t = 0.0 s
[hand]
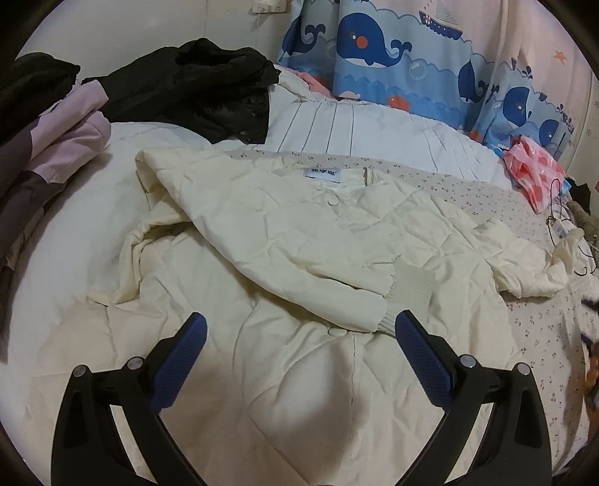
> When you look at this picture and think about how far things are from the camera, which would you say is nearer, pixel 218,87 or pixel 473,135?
It looks like pixel 218,87 is nearer.
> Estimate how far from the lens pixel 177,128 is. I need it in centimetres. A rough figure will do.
37 centimetres.
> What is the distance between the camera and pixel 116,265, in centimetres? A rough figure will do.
I'd say 17 centimetres.
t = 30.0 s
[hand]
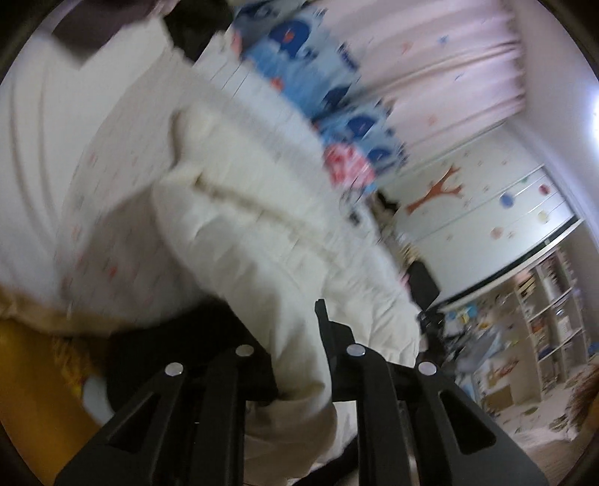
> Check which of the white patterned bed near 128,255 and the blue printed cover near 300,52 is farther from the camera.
The blue printed cover sits farther back.
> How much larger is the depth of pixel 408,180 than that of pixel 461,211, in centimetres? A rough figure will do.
Pixel 408,180 is 31 centimetres farther back.
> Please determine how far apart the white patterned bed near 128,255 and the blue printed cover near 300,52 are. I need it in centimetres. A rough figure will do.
Looks like 119 centimetres.
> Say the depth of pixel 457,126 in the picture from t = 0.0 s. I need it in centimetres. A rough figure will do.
Estimated at 67 centimetres.
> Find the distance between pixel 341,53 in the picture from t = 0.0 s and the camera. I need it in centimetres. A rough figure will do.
The camera is 57 centimetres from pixel 341,53 in the picture from t = 0.0 s.
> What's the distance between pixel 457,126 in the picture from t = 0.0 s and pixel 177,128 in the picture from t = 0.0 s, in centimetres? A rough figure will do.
Just about 97 centimetres.
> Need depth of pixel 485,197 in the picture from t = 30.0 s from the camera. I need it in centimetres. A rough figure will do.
Looks like 133 centimetres.
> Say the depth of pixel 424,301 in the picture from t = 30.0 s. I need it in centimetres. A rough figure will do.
Estimated at 131 centimetres.
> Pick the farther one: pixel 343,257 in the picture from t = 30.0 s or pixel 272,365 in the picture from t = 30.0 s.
It would be pixel 343,257 in the picture from t = 30.0 s.
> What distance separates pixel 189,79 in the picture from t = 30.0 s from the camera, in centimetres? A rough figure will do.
About 44 centimetres from the camera.
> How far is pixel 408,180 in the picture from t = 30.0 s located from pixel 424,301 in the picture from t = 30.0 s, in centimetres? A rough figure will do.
Just about 104 centimetres.
